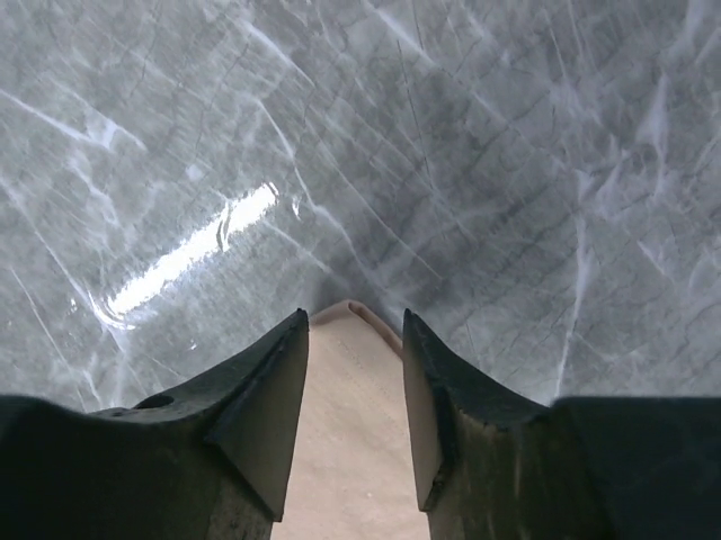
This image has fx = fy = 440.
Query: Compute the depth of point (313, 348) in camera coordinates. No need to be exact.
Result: About 17cm from the camera.
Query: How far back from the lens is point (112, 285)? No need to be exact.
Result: It's roughly 16cm from the lens.
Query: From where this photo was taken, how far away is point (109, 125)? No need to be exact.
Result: Point (109, 125) sits about 14cm away.
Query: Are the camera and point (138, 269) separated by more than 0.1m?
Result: Yes.
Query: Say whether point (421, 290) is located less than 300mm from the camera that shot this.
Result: Yes.
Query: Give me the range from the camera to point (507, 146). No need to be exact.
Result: Depth: 14cm.
